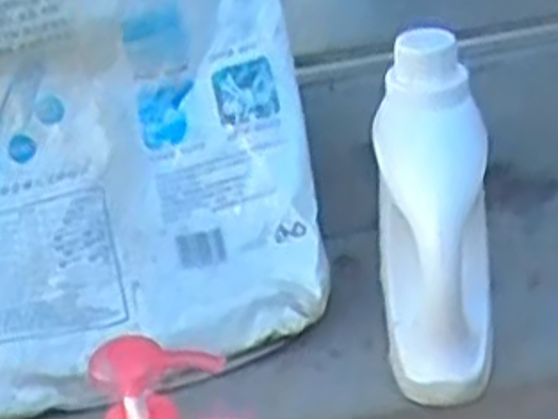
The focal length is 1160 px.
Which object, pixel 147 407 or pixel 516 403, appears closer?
pixel 147 407

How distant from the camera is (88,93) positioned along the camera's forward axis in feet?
3.354

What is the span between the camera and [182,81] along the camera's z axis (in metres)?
1.027

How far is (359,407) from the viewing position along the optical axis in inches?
37.74

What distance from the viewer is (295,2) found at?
119.8 cm

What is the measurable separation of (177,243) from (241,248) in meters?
0.055

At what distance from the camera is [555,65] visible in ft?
3.650

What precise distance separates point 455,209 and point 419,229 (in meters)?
0.033

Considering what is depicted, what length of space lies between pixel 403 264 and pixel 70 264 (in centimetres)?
28.5

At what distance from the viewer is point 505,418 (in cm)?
93.7

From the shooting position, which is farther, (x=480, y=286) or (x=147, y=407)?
(x=480, y=286)

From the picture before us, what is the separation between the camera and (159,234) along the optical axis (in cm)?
100.5

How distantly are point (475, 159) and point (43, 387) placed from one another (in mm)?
388

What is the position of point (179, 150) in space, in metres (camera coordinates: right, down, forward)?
(-0.088, -0.052, 1.028)

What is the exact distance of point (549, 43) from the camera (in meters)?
1.107

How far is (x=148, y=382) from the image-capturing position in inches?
19.77

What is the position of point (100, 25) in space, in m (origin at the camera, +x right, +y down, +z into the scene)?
(-0.153, -0.158, 0.994)

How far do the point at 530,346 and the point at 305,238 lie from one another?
20.6 cm

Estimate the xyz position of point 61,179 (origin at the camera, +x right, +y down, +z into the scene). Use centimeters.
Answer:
(-19.0, -2.7, 102.0)

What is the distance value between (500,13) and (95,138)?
0.459 m
